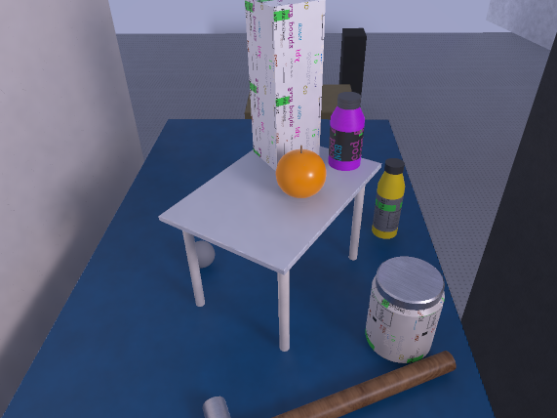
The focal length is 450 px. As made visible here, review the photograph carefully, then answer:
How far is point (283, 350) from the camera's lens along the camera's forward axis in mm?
591

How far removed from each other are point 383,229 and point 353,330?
211 mm

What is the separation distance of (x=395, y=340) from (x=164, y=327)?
0.312 metres

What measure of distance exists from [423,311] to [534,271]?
29.78 inches

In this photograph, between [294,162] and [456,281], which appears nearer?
[294,162]

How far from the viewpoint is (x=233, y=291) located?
68.2 cm

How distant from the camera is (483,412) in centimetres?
51.9

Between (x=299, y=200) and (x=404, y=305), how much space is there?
17.8 cm

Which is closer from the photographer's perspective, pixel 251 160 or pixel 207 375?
pixel 207 375

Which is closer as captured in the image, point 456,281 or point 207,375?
point 207,375

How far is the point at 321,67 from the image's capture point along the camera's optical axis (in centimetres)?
57.8

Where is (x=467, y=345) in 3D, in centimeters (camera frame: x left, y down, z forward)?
(-25.0, 18.0, 59.4)

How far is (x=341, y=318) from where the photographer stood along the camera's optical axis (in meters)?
0.635

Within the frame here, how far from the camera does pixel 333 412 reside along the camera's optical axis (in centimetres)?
50.1

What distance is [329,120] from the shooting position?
45.69 inches

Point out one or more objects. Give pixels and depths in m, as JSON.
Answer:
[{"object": "jar", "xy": [404, 309], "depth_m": 0.519}, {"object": "ball", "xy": [204, 253], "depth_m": 0.700}, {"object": "bottle", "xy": [389, 199], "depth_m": 0.727}, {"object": "box", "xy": [285, 71], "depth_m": 0.554}]

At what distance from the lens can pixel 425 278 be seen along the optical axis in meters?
0.537

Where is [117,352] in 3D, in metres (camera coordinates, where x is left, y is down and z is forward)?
(0.212, 0.189, 0.597)
